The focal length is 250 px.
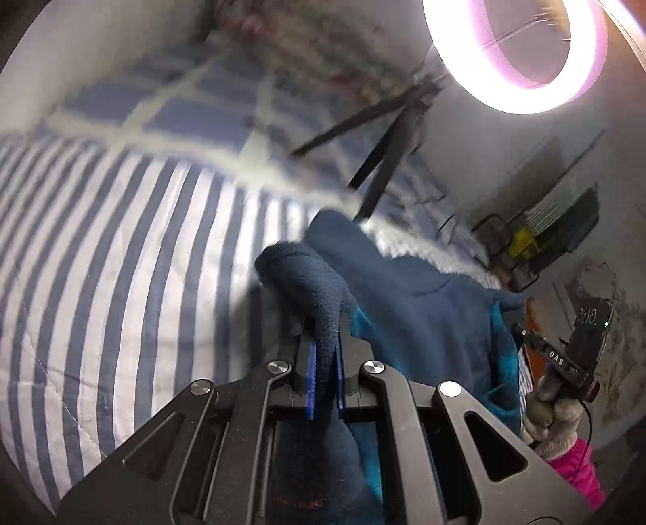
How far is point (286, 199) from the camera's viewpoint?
0.25m

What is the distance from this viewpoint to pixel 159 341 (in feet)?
0.37

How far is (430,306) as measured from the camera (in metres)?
0.19

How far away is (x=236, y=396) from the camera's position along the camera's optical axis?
6.6 centimetres

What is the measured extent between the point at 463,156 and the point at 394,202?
1.48 metres

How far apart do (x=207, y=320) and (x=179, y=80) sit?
391 millimetres

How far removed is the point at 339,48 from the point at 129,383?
0.84 metres

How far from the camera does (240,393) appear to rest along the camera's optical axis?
0.204 feet

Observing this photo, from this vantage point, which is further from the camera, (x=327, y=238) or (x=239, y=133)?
(x=239, y=133)

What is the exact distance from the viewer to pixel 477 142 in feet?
4.48

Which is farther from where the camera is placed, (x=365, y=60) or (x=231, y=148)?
(x=365, y=60)

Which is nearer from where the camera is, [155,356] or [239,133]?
[155,356]

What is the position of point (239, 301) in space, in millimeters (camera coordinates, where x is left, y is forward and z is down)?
(57, 160, 30)

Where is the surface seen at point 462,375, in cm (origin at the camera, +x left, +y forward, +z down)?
(-12.1, 17.4, 10.3)

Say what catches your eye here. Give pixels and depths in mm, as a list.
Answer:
- striped bed (121, 263): 117 mm
- fleece (424, 307): 187 mm

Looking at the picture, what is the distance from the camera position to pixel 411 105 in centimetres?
21.7

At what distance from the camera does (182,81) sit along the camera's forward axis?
282 millimetres

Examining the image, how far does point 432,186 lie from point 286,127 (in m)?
0.53
